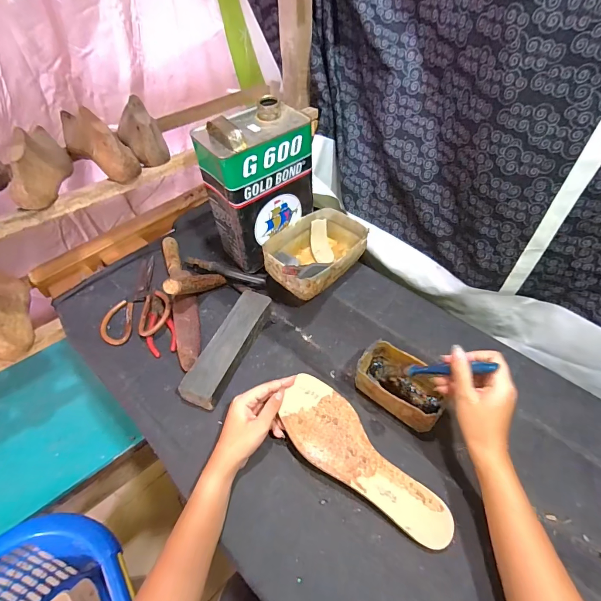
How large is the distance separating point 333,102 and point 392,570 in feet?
2.54

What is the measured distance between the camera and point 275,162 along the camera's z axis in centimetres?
52.4

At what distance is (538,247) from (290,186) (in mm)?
430

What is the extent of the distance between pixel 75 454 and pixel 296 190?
684 millimetres

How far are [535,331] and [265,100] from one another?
2.218 ft

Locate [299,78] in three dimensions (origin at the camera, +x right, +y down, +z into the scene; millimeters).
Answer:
(-2, -460, 717)

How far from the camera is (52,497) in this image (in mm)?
652

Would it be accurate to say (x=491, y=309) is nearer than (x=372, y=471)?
No

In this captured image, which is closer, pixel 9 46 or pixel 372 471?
pixel 372 471

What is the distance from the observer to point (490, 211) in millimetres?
584

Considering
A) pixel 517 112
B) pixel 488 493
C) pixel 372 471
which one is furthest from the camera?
pixel 517 112

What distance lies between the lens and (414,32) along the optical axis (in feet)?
1.95

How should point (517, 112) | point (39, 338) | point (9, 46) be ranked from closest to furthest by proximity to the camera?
point (517, 112)
point (39, 338)
point (9, 46)

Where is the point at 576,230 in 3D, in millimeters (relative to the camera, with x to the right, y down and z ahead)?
(435, -111, 545)

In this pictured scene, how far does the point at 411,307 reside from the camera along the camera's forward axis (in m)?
0.59

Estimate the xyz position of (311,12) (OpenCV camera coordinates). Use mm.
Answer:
(20, -537, 646)

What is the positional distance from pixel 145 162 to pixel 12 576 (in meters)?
0.78

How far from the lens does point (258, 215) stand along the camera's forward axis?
57.2 centimetres

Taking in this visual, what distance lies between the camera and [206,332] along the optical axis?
1.861 ft

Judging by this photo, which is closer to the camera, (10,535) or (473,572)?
(473,572)

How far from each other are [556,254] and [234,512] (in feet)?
2.06

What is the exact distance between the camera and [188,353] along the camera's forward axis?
524 mm

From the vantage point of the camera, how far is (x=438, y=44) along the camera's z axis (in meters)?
0.56
